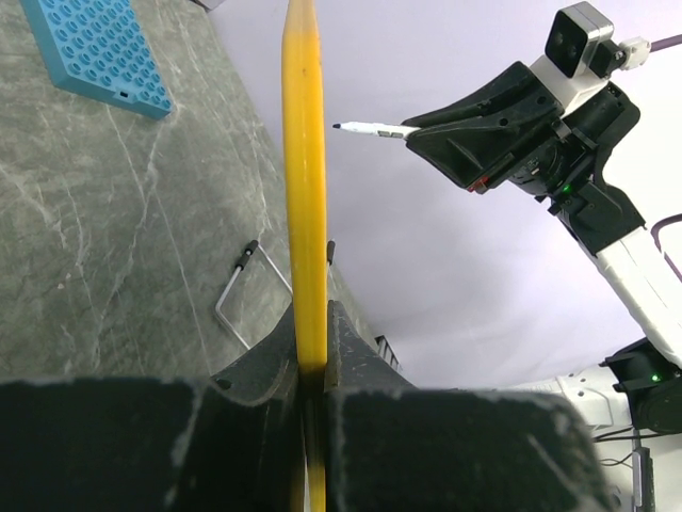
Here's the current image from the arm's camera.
the surface at x=61, y=195 distance from viewpoint:
31.3 cm
distance from the surface at x=92, y=124 to the surface at x=250, y=342:
26.1 cm
measured distance the surface at x=279, y=125 to the surface at x=61, y=195:
53.0 cm
measured depth of the surface at x=76, y=277:
29.7 cm
the surface at x=453, y=381 behind the surface at x=92, y=124 (depth):
51.7 cm
estimated depth of the surface at x=250, y=342:
45.8 cm
